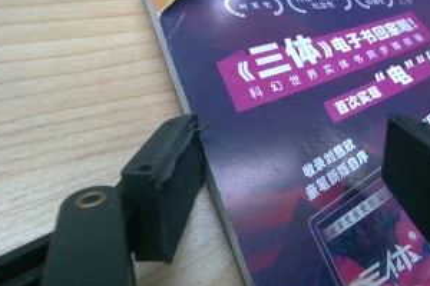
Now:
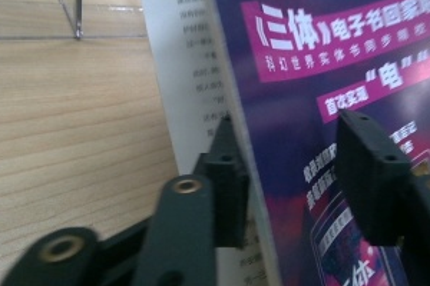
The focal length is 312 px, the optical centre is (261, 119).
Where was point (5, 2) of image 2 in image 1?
out of view
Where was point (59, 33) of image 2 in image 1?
out of view
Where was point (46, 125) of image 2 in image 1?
[30, 15]
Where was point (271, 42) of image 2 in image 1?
moved
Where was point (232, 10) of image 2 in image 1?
moved
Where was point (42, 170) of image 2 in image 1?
[13, 67]
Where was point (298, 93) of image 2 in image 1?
moved
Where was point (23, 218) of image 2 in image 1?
out of view
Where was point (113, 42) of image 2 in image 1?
out of view
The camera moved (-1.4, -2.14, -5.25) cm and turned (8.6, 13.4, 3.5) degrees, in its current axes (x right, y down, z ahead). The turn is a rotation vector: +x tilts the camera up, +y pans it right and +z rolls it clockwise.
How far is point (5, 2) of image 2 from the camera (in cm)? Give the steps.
Match in image 1: out of view, so can't triangulate
Depth ≈ 20.5 cm
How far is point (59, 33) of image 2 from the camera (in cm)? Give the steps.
Match in image 1: out of view, so can't triangulate
Depth ≈ 20.4 cm
